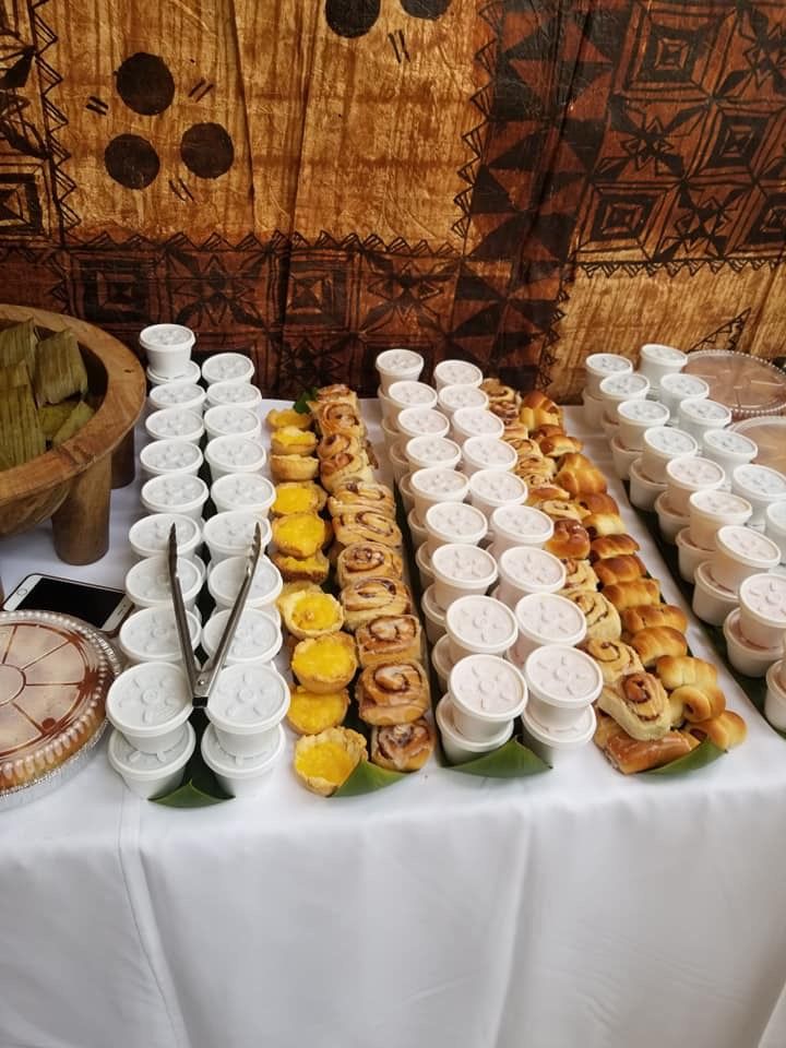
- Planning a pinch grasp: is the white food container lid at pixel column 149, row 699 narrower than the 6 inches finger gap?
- yes
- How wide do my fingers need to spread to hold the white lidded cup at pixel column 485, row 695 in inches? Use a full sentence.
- For the white lidded cup at pixel column 485, row 695, the width is 2.9 inches.
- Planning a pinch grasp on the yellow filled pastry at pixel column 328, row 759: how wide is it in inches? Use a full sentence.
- Measured across, the yellow filled pastry at pixel column 328, row 759 comes to 2.8 inches.
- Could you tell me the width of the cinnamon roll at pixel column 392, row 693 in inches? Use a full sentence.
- The real-world width of the cinnamon roll at pixel column 392, row 693 is close to 2.7 inches.
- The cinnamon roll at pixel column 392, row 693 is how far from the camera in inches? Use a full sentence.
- The camera is separated from the cinnamon roll at pixel column 392, row 693 by 42.3 inches.
